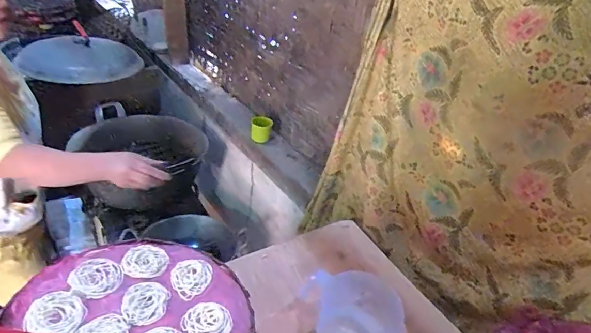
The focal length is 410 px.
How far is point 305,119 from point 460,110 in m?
0.696

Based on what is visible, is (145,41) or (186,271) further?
(145,41)

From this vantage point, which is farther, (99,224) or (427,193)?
(99,224)

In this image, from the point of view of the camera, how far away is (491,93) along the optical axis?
2.317ft

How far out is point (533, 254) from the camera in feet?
2.400

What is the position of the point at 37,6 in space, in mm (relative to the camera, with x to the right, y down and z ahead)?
(-1213, -753, 1934)

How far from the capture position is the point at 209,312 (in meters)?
0.679

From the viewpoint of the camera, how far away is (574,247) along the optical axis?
0.671m

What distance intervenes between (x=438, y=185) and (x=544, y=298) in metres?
0.276

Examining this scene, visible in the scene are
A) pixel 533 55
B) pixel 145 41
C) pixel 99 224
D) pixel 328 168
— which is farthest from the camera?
pixel 145 41

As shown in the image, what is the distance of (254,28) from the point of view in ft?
5.048

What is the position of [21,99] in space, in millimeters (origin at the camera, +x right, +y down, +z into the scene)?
(-777, -191, 1165)

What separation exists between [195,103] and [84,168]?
3.345 feet

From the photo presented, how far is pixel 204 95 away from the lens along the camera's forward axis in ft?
6.053

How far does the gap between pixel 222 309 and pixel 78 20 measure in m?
1.682

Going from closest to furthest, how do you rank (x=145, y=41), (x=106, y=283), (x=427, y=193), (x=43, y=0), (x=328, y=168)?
(x=106, y=283)
(x=427, y=193)
(x=328, y=168)
(x=43, y=0)
(x=145, y=41)

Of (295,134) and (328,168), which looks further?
(295,134)

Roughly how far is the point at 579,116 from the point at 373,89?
444 millimetres

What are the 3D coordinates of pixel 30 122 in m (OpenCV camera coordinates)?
(-0.778, -0.128, 1.205)

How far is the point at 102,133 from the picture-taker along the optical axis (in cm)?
170.3

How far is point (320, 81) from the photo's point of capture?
4.313 feet

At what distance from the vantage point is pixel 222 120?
1.790 meters

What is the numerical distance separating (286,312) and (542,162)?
527 millimetres
